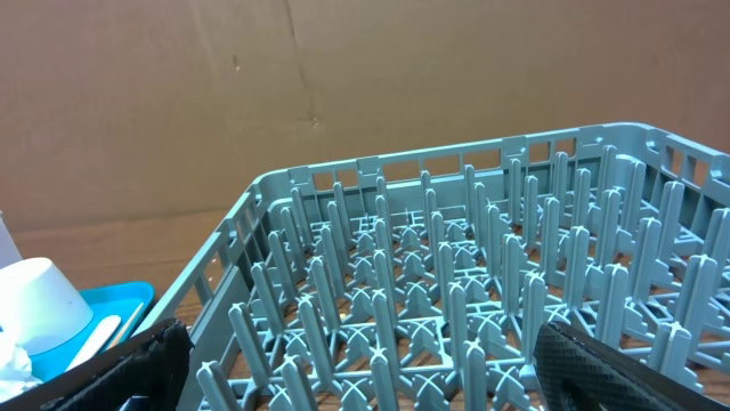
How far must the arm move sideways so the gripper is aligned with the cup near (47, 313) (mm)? 331 millimetres to the left
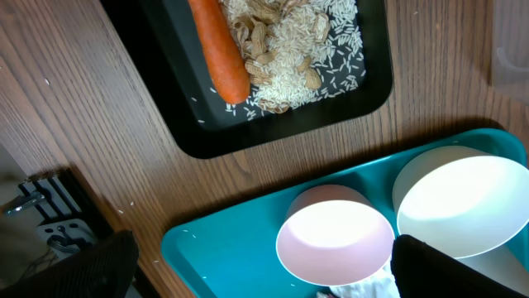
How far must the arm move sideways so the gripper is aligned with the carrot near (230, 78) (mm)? 29 millimetres to the left
